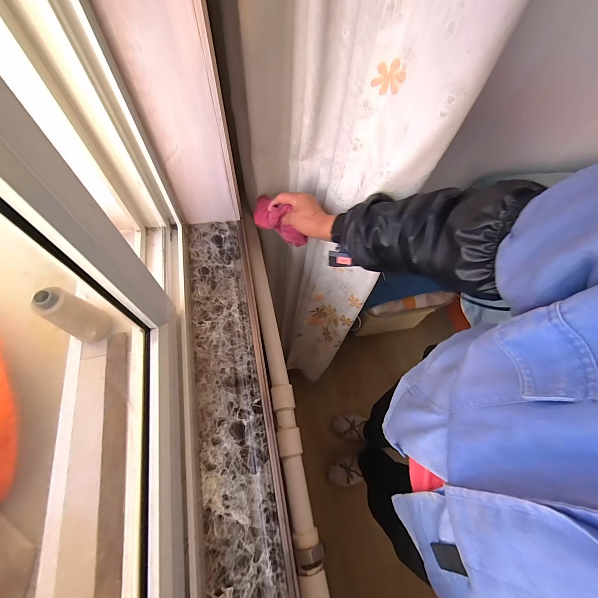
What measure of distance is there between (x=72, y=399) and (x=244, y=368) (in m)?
0.255

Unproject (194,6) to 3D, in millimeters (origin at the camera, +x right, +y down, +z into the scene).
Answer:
(-106, -296, 296)

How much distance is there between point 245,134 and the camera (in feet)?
1.840

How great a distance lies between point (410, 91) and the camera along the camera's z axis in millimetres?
368

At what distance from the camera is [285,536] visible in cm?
36.5

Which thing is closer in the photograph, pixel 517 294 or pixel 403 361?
pixel 517 294

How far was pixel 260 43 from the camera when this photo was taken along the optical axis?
430mm

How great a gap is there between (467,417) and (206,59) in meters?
0.468

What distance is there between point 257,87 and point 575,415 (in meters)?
0.576

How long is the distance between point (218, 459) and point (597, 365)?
395 millimetres

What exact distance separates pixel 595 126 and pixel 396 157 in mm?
990

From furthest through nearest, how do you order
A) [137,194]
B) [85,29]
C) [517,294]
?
[137,194]
[85,29]
[517,294]

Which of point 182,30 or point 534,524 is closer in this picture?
point 534,524

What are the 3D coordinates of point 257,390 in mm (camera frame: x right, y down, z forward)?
(-62, 135, 434)

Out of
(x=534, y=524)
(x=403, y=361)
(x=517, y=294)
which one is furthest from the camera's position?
(x=403, y=361)

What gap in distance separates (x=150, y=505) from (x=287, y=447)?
21.9cm

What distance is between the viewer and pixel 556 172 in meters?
1.021

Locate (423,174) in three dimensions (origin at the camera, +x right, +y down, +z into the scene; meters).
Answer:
(0.187, -0.186, 0.438)

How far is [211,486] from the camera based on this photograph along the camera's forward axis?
0.373 metres

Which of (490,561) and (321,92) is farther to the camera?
(321,92)

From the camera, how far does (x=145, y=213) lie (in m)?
0.517

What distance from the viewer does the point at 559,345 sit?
20.0 cm

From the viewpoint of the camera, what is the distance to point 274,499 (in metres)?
0.378
